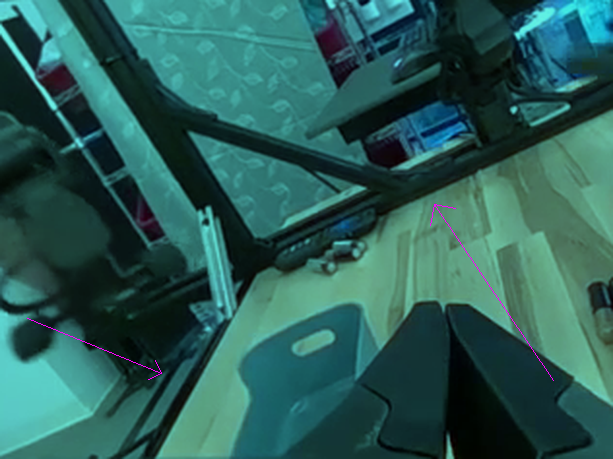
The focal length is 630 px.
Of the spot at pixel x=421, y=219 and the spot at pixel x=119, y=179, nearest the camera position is the spot at pixel x=421, y=219.
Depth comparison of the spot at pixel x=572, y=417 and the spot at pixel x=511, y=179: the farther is the spot at pixel x=511, y=179.
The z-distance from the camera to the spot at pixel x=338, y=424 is 0.065 meters.
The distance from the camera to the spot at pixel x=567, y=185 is 0.569 meters.
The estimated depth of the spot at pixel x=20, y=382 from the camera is 2.850 meters.
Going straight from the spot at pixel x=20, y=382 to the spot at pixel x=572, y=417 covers 3.111 meters.
